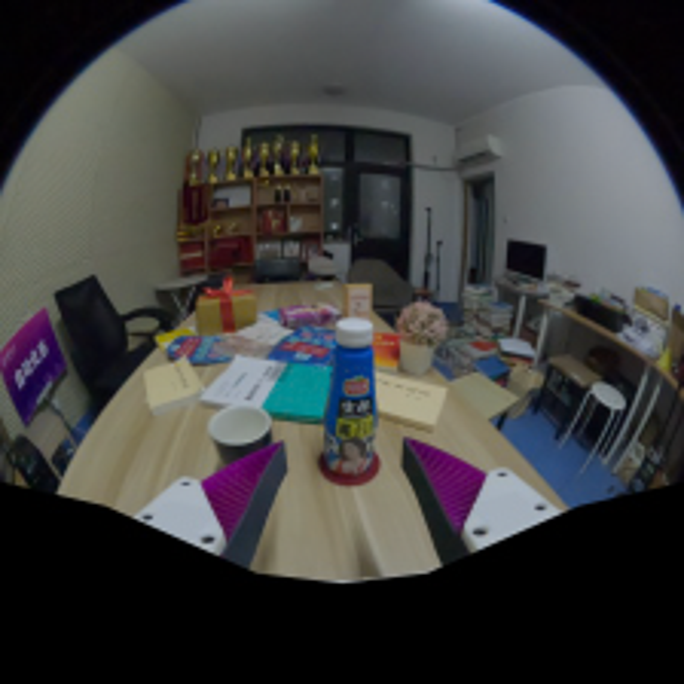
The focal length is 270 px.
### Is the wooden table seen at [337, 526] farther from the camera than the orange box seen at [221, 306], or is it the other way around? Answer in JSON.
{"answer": "orange box"}

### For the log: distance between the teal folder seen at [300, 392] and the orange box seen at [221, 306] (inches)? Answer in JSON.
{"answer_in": 18.4}

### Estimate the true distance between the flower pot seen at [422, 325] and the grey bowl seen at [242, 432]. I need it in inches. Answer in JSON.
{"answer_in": 16.8}

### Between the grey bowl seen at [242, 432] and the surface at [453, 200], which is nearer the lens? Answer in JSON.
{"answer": "grey bowl seen at [242, 432]"}

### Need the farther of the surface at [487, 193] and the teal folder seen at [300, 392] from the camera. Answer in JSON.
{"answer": "surface at [487, 193]"}

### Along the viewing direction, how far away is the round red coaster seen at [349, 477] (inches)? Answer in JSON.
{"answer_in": 13.1}

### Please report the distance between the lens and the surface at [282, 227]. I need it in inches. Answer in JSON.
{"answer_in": 117.4}

